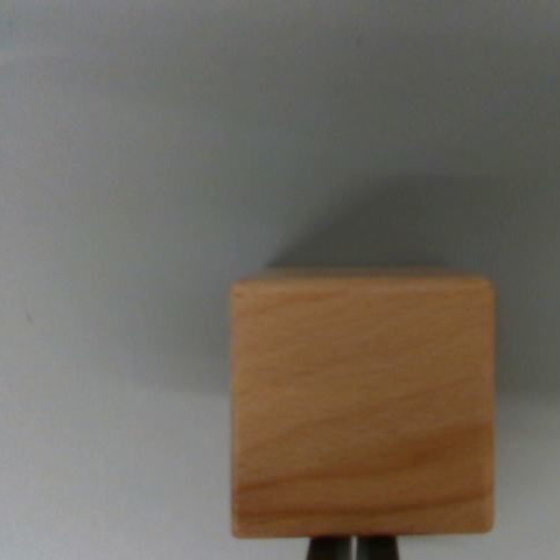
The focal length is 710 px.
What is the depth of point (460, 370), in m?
0.11
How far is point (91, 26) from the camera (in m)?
0.15
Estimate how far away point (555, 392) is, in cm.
16.1
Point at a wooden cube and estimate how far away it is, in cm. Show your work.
Location: (363, 366)
Edge pixels: (232, 402), (494, 402)
Size in pixels = 494 − 232 = 262 px
Real size ≈ 4.2 cm
Depth = focal length × real size ÷ size in pixels = 710 × 4.2 ÷ 262 = 11.4 cm
